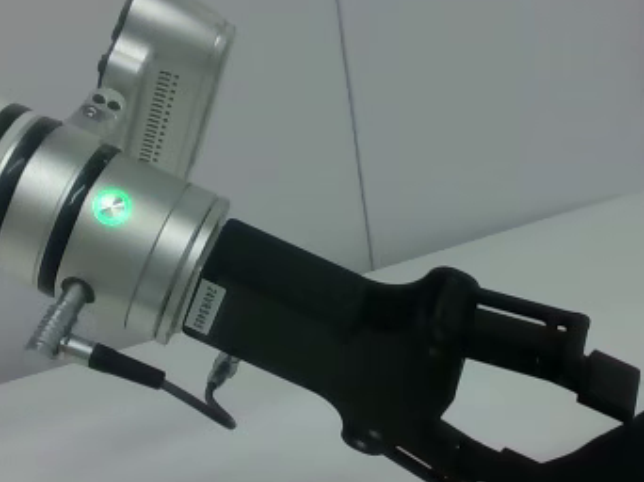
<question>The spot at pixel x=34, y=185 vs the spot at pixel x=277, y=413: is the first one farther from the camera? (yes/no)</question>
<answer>No.</answer>
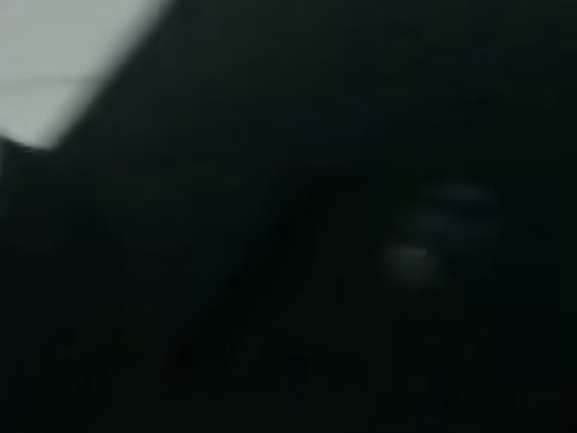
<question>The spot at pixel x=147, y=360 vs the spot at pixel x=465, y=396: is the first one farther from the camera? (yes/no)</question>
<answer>Yes.</answer>
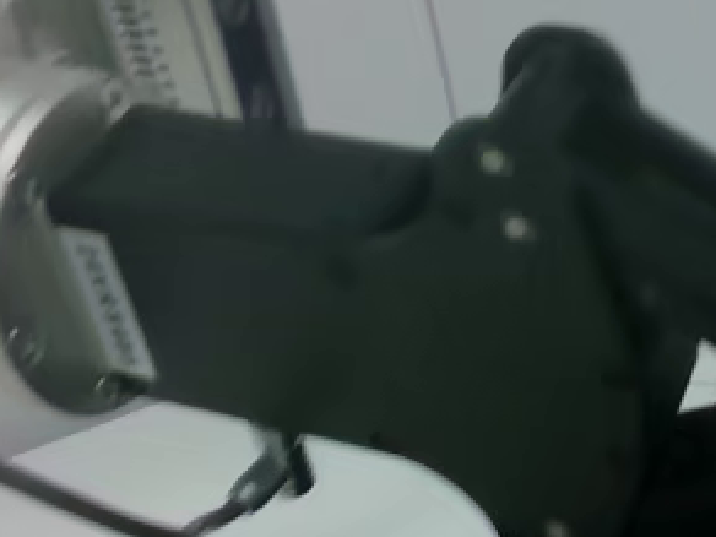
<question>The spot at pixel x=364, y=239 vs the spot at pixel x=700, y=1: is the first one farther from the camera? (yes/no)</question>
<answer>No.</answer>
